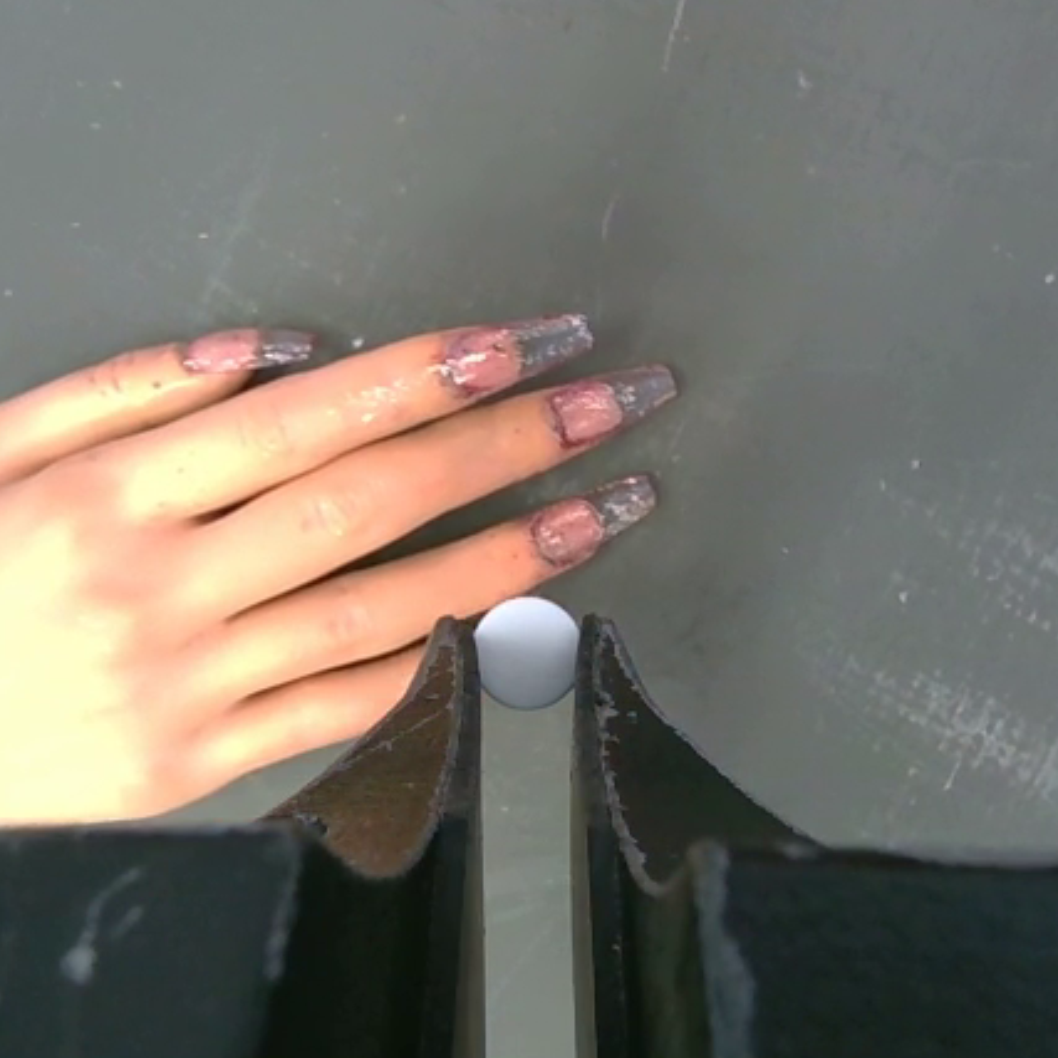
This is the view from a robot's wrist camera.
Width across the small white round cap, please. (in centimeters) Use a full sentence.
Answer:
Width-wise, the small white round cap comes in at 1.3 centimetres.
